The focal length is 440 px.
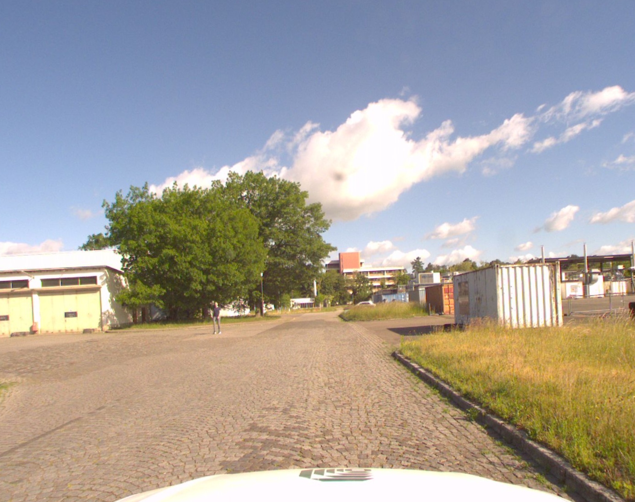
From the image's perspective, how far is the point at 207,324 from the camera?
41.0 m

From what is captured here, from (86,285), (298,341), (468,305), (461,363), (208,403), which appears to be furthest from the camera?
(86,285)

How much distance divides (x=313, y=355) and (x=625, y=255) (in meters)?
79.2

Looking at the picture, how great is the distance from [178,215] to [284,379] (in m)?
33.2

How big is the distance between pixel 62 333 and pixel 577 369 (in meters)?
42.1

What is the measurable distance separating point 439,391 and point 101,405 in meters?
5.78

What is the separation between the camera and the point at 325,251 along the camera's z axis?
50275mm

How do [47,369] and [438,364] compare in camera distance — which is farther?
[47,369]

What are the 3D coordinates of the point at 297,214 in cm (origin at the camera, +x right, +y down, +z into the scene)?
(-222, -391, 4981)

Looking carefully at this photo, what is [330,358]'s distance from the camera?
12183mm

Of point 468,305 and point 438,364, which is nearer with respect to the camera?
point 438,364

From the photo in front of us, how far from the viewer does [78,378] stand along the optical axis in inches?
431

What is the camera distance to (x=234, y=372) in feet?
33.8

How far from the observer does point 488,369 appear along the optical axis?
713 centimetres

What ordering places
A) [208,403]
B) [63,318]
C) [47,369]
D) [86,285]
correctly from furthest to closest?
[86,285], [63,318], [47,369], [208,403]

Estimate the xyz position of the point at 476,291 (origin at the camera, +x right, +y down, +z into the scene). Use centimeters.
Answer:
(684, 172, 1872)

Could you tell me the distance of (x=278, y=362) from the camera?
1149 centimetres

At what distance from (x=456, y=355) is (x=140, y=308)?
139 feet

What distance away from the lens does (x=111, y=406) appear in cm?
728

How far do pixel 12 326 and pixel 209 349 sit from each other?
1258 inches

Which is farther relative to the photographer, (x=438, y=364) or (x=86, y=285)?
(x=86, y=285)

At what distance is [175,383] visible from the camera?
903 centimetres

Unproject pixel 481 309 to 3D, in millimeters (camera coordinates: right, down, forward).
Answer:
(6836, 2418, 18114)
